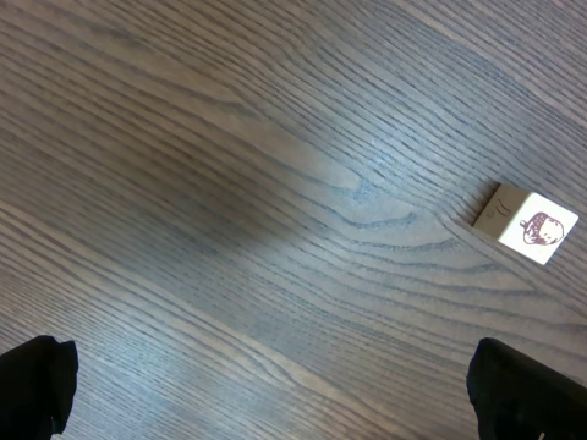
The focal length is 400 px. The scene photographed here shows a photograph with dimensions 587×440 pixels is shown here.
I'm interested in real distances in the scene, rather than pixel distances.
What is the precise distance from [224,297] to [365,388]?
4.46 inches

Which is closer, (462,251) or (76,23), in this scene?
(76,23)

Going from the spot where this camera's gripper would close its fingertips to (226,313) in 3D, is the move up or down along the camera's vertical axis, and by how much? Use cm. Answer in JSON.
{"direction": "down", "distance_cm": 2.6}

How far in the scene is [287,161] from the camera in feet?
0.758

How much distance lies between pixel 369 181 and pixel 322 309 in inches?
3.36

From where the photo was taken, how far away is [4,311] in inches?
9.39

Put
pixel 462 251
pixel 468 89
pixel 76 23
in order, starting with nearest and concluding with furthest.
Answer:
pixel 76 23
pixel 468 89
pixel 462 251

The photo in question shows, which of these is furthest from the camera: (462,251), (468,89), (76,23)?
(462,251)

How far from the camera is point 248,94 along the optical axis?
0.221m

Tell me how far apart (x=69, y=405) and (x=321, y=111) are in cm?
18.5

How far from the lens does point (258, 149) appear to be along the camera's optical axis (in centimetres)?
22.8

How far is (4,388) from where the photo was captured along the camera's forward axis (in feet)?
0.225

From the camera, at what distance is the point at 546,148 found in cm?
24.1

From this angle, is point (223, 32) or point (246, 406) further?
point (246, 406)

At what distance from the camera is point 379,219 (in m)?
0.243

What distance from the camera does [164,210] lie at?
23.2 cm

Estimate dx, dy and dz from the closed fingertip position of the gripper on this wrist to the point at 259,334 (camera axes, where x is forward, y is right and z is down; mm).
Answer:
(161, -12, 40)

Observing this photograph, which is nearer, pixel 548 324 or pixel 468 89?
pixel 468 89

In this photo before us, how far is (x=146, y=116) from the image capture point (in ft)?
0.717

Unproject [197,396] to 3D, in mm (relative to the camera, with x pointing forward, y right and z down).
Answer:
(263, -65, 119)

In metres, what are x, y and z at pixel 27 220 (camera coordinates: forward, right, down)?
(0.226, -0.161, 0.000)

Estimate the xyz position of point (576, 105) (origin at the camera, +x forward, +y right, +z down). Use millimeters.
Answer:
(236, 158, -64)

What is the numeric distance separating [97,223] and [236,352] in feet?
0.395

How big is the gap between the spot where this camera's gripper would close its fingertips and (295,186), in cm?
15.0

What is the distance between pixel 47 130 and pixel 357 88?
17.8 cm

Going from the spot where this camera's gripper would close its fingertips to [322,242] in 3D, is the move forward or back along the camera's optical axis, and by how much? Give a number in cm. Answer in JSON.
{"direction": "forward", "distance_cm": 14.9}

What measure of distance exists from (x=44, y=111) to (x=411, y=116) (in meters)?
0.208
